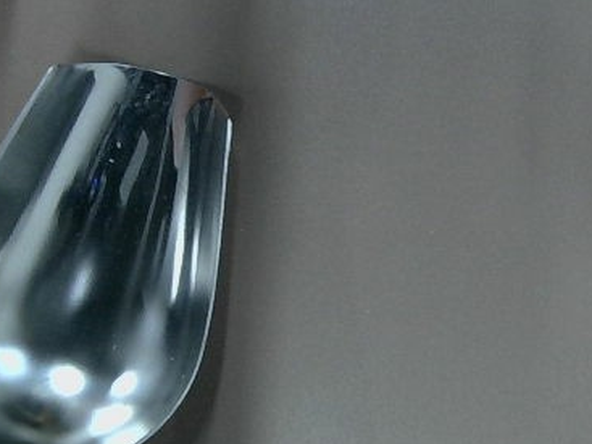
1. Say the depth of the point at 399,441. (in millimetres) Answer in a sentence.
The picture puts the point at 399,441 at a depth of 290 mm.
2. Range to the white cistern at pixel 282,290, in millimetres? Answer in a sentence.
I can't spot any white cistern.
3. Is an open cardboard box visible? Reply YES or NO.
NO.
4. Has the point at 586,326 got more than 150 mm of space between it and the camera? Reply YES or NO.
YES.
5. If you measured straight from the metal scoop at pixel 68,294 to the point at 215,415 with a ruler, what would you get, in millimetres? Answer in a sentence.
The distance of the metal scoop at pixel 68,294 from the point at 215,415 is about 76 mm.
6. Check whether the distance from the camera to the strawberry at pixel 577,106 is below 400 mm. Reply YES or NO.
I can't spot any strawberry.
